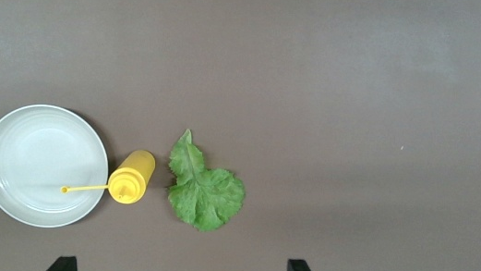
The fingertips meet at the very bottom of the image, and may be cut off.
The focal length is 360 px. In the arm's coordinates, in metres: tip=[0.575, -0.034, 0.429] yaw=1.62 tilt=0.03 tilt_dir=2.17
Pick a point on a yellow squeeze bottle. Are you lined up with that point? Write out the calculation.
Yellow squeeze bottle: at (127, 181)
Spot straight below the gripper: (192, 149)
Gap right in the picture: about -0.079 m
Gap up in the picture: about -0.021 m
Picture right, in the arm's axes = (cos(yaw), sin(yaw)) = (cos(1.62), sin(1.62)) = (-0.049, 0.999)
Picture up, in the arm's axes = (-sin(yaw), cos(yaw)) = (-0.999, -0.049)
Move = gap right * picture right + gap up * picture up = -0.079 * (-0.049, 0.999) + (-0.021) * (-0.999, -0.049) = (0.025, -0.078) m
Goal = tip + move = (0.575, -0.034) + (0.025, -0.078) = (0.600, -0.112) m
Distance to move = sqrt(0.025^2 + (-0.078)^2) = 0.082 m
Lined up (within 0.02 m)? 0.082 >= 0.02, so no
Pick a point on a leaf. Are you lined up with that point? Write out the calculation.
Leaf: at (205, 196)
Spot straight below the gripper: (192, 149)
Gap right in the picture: about 0.019 m
Gap up in the picture: about -0.079 m
Picture right, in the arm's axes = (cos(yaw), sin(yaw)) = (cos(1.62), sin(1.62)) = (-0.049, 0.999)
Picture up, in the arm's axes = (-sin(yaw), cos(yaw)) = (-0.999, -0.049)
Move = gap right * picture right + gap up * picture up = 0.019 * (-0.049, 0.999) + (-0.079) * (-0.999, -0.049) = (0.078, 0.023) m
Goal = tip + move = (0.575, -0.034) + (0.078, 0.023) = (0.653, -0.011) m
Distance to move = sqrt(0.078^2 + 0.023^2) = 0.081 m
Lined up (within 0.02 m)? 0.081 >= 0.02, so no
